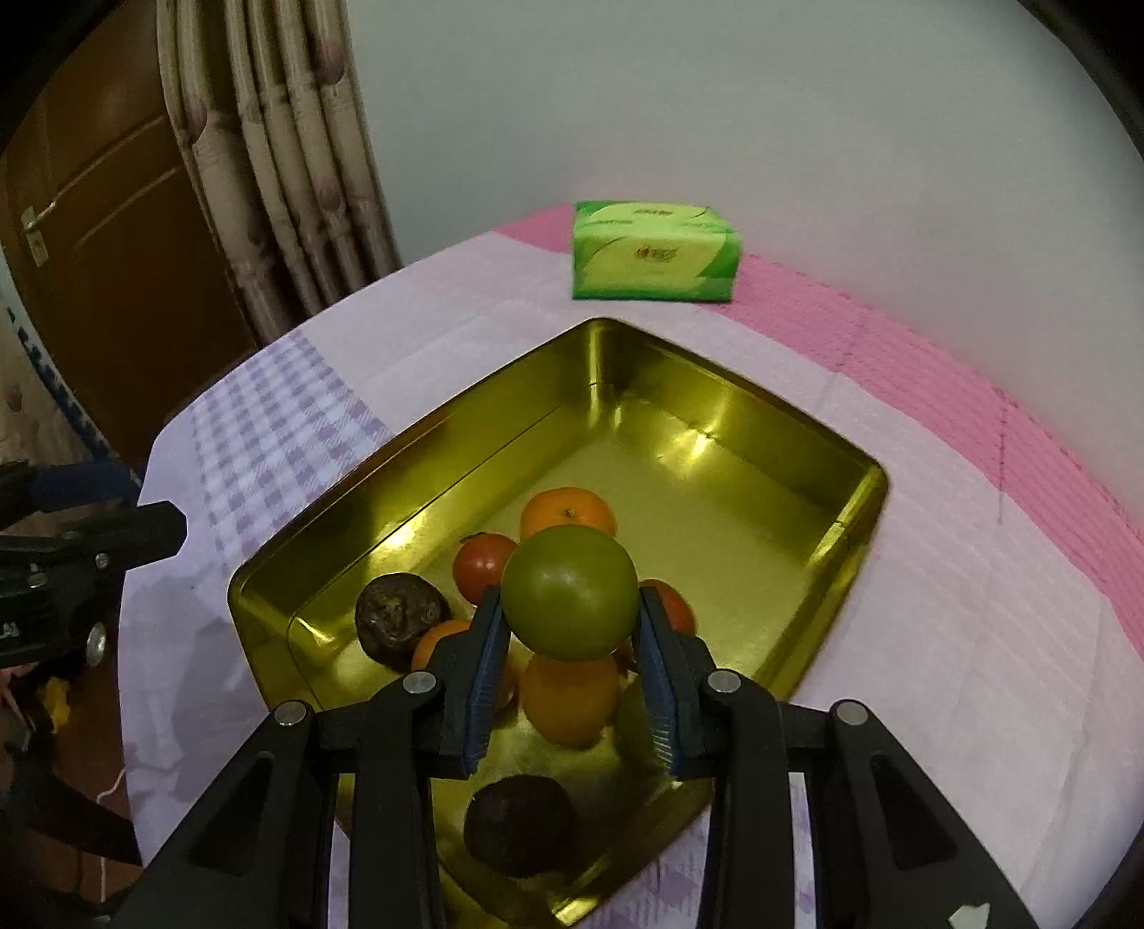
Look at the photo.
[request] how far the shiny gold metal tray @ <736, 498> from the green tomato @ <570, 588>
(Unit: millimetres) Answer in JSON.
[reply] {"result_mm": 135}
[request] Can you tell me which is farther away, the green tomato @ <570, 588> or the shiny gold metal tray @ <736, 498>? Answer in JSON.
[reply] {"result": "shiny gold metal tray"}
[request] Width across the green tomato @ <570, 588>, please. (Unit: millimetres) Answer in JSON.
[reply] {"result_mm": 33}
